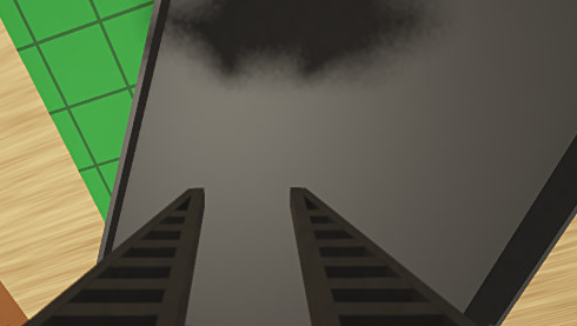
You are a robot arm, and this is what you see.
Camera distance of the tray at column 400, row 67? 8.4 inches.
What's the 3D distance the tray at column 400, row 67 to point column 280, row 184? 3.2 inches.
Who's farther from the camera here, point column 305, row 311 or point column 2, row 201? Point column 305, row 311.
